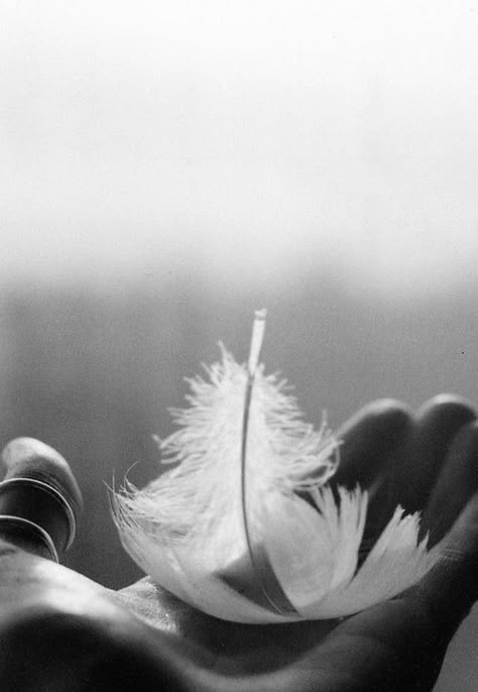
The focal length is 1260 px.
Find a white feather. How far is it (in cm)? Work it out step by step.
Pixel: (258, 509)
Endpoints: (167, 437), (379, 600)
Size in pixels = √((379 − 167)² + (600 − 437)²) = 267 px
Actual size ≈ 6.0 cm
Distance = focal length × actual size / size in pixels = 1260 × 6.0 / 267 = 28.3 cm
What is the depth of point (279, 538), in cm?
27.8
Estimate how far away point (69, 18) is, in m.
0.410
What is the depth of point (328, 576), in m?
0.275
